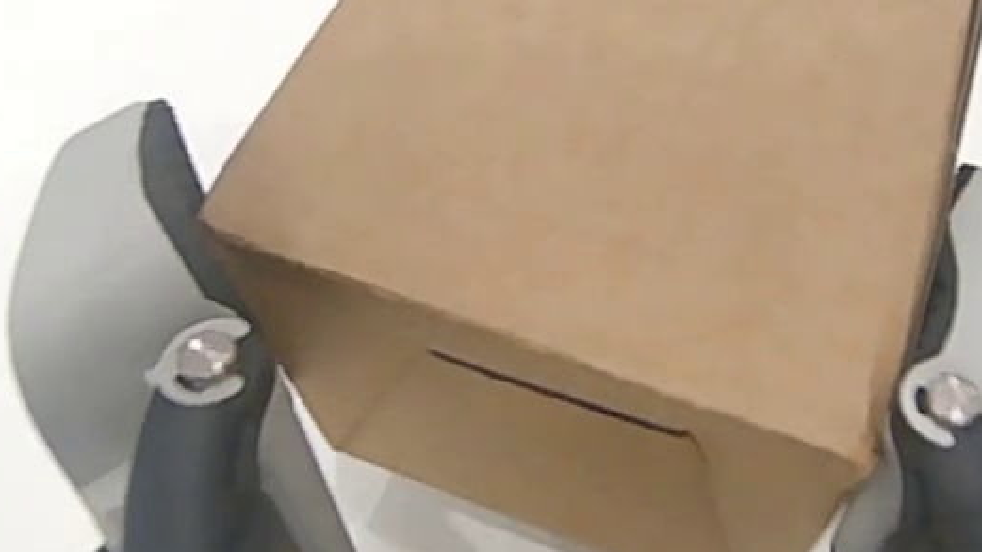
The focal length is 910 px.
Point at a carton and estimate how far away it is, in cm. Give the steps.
Position in the image: (598, 170)
Opposite edges: (285, 78), (925, 286)
Apparent span = √((925 - 285)² + (286 - 78)²) = 673 px
Physical span ≈ 7.8 cm
Distance from the camera = focal length · physical span / apparent span = 910 · 7.8 / 673 = 10.5 cm
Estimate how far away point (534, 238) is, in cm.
9.8
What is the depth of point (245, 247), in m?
0.099
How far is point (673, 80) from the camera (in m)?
0.110
